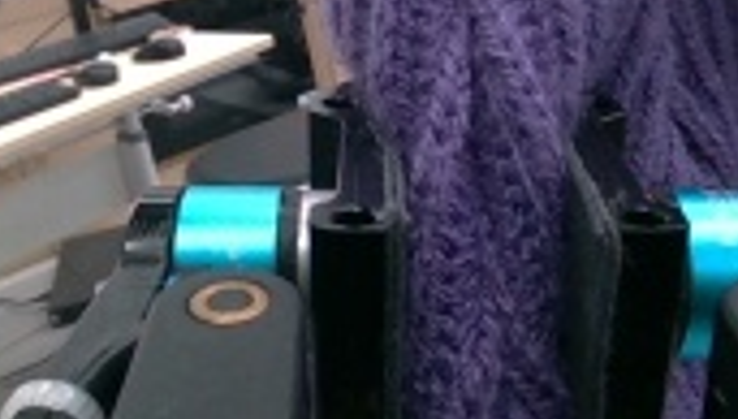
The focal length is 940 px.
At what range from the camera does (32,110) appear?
1475 millimetres

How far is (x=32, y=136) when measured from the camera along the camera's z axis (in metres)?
1.388

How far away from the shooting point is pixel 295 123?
1.404m

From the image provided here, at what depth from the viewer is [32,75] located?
1.714 meters
